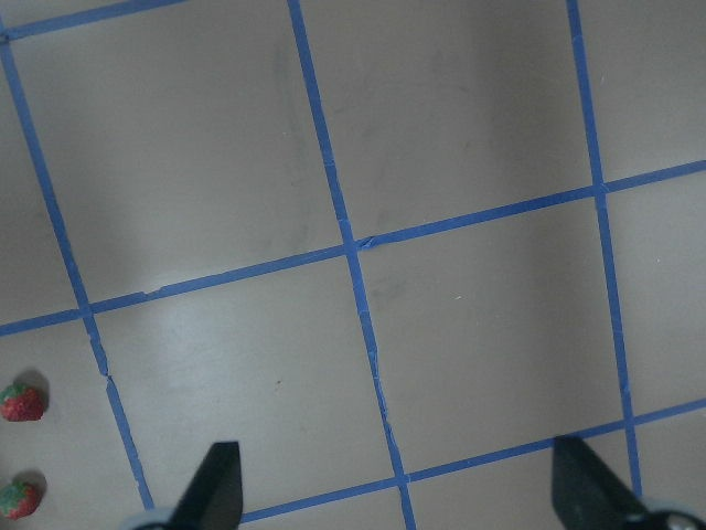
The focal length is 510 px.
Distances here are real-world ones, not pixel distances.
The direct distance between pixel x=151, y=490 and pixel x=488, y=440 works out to 13.1in.
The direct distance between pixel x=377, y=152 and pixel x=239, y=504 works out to 14.0in.
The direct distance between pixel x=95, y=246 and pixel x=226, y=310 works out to 5.0in.
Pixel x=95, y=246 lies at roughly 17.7in from the camera.
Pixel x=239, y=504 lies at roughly 5.7in from the camera.
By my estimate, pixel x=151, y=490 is 19.4in from the camera.
